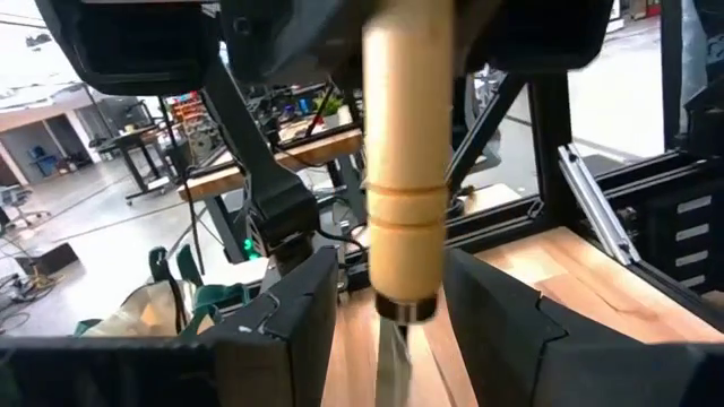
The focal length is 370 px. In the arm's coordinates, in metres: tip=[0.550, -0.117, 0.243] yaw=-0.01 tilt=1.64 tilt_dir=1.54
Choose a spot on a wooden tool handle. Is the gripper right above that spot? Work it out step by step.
Wooden tool handle: at (408, 29)
Going straight down, the gripper lands at: (398, 270)
Error right in the picture ≈ 0.014 m
Error up in the picture ≈ -0.027 m (as if seen from straight overhead; perspective puts the point's pixel above the landing spot)
Picture right, in the arm's axes = (cos(yaw), sin(yaw)) = (cos(-0.01), sin(-0.01)) = (1.000, -0.010)
Picture up, in the arm's axes = (-sin(yaw), cos(yaw)) = (0.010, 1.000)
Move = error right * picture right + error up * picture up = 0.014 * (1.000, -0.010) + (-0.027) * (0.010, 1.000) = (0.014, -0.027) m
New position = tip + move = (0.550, -0.117) + (0.014, -0.027) = (0.564, -0.144) m
Distance to move = sqrt(0.014^2 + (-0.027)^2) = 0.030 m
Lined up (within 0.02 m)? 0.030 >= 0.02, so no
